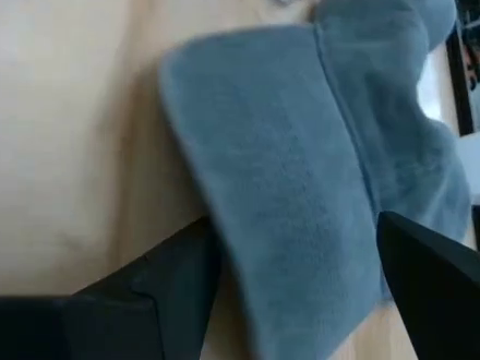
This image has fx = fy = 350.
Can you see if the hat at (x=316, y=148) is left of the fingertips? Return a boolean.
False
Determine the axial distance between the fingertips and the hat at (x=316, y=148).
3.8 cm.
